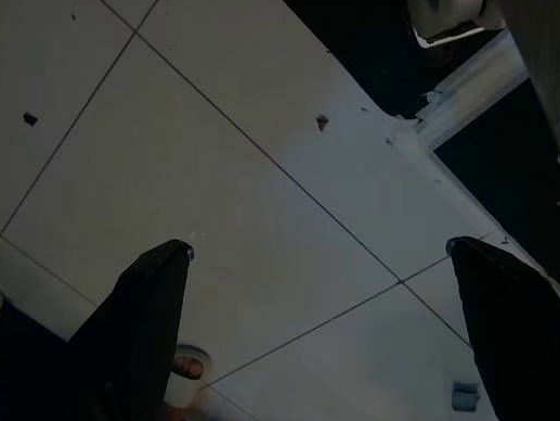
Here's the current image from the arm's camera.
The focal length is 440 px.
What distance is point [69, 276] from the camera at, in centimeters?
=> 93.1 cm.
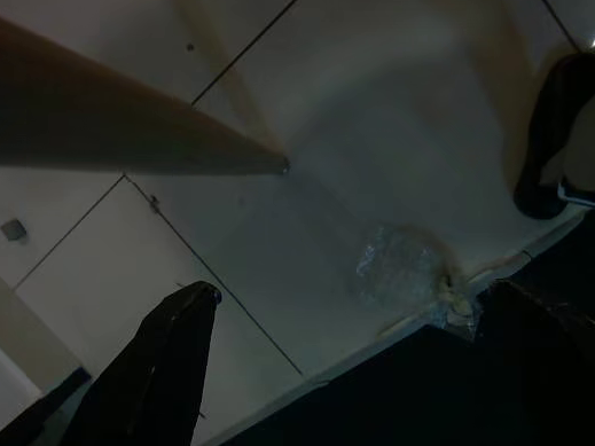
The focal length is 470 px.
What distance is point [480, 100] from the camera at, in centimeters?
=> 56.3 cm.
